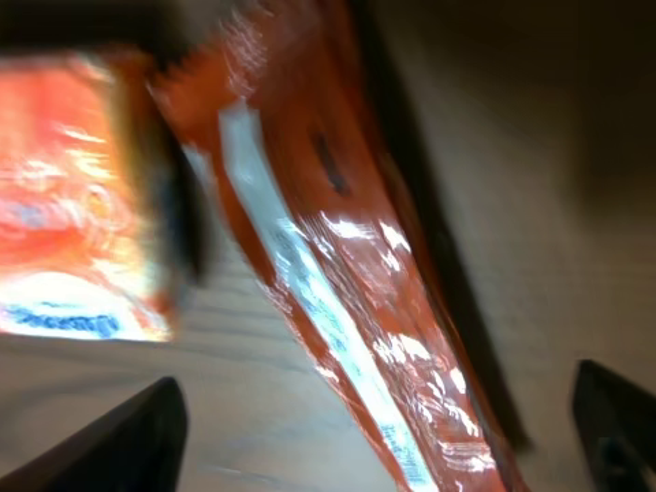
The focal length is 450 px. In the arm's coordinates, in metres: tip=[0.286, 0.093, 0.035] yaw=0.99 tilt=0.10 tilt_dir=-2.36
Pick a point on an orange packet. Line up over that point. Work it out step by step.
Orange packet: at (51, 170)
Where the gripper would land: (375, 346)
Offset right in the image ≈ -0.074 m
Offset up in the image ≈ 0.045 m
Image right, in the arm's axes = (cos(yaw), sin(yaw)) = (cos(0.99), sin(0.99)) = (0.549, 0.836)
Image up, in the arm's axes = (-sin(yaw), cos(yaw)) = (-0.836, 0.549)
Move = offset right × image right + offset up × image up = -0.074 × (0.549, 0.836) + 0.045 × (-0.836, 0.549) = (-0.078, -0.037) m
New position = tip + move = (0.286, 0.093) + (-0.078, -0.037) = (0.208, 0.056) m
Length of the move = √((-0.078)² + (-0.037)²) = 0.086 m
Lined up already (within 0.02 m)? 0.086 ≥ 0.02, so no
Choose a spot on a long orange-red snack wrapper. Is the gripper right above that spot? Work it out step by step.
Long orange-red snack wrapper: at (264, 107)
Where the gripper would land: (375, 346)
Offset right in the image ≈ -0.022 m
Offset up in the image ≈ 0.060 m
Image right, in the arm's axes = (cos(yaw), sin(yaw)) = (cos(0.99), sin(0.99)) = (0.549, 0.836)
Image up, in the arm's axes = (-sin(yaw), cos(yaw)) = (-0.836, 0.549)
Move = offset right × image right + offset up × image up = -0.022 × (0.549, 0.836) + 0.060 × (-0.836, 0.549) = (-0.062, 0.015) m
New position = tip + move = (0.286, 0.093) + (-0.062, 0.015) = (0.224, 0.108) m
Length of the move = √((-0.062)² + 0.015²) = 0.064 m
Lined up (within 0.02 m)? 0.064 ≥ 0.02, so no
